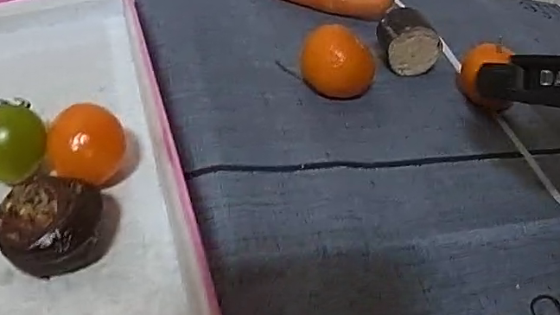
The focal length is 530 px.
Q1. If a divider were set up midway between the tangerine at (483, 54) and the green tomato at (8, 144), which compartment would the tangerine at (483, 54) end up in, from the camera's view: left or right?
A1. right

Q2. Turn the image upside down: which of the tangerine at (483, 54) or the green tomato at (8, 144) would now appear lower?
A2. the tangerine

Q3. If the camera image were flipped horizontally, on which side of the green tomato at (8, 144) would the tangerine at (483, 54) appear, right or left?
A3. left

